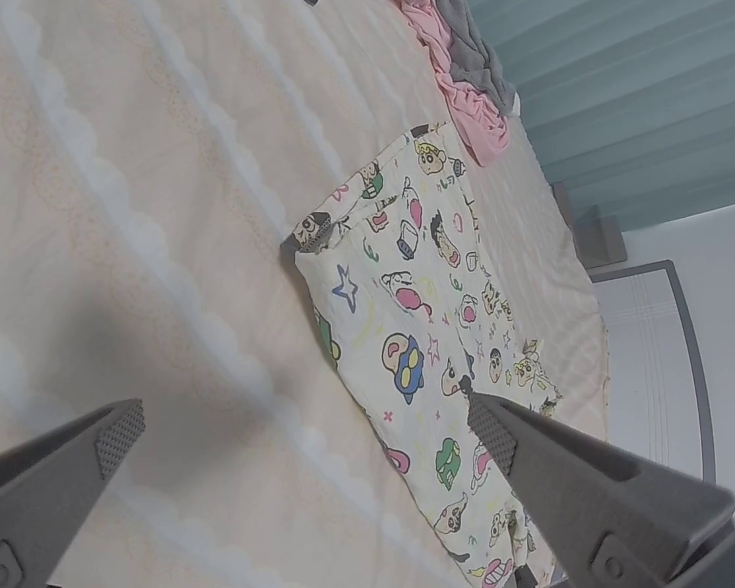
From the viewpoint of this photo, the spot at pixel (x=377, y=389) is 22 centimeters away.
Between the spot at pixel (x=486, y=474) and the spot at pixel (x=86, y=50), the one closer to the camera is the spot at pixel (x=86, y=50).
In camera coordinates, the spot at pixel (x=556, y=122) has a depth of 133 centimeters.
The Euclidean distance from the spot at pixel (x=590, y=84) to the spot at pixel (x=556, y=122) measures 23 centimeters.
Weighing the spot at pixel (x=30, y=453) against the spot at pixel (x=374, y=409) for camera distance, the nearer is the spot at pixel (x=30, y=453).
